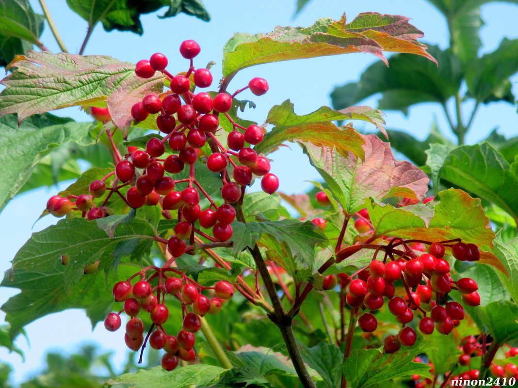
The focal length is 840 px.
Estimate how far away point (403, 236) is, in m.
0.421
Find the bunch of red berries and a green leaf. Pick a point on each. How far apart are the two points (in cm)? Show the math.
Bunch of red berries: pixel (161, 312), depth ~ 40.8 cm
Green leaf: pixel (323, 42), depth ~ 38.1 cm
Offset in the image plane ~ 14.9 cm
Depth offset = 40.8 - 38.1 = 2.7 cm
Straight-line distance = sqrt(offset in the image plane**2 + depth offset**2) = sqrt(14.9**2 + 2.7**2) = 15.1 cm
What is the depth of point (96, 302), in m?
0.532
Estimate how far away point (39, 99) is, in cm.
38.1
